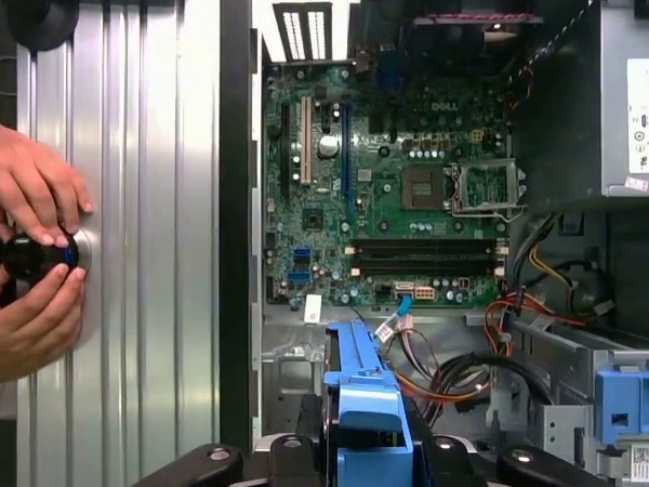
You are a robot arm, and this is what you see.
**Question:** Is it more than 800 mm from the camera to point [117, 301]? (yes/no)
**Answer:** no

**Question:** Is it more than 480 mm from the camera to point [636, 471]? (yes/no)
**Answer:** no

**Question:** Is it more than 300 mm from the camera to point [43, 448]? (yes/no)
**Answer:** yes

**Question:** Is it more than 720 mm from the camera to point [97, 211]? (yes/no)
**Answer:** no

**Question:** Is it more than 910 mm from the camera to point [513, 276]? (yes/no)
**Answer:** no

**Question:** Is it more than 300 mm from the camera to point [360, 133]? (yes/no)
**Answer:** yes

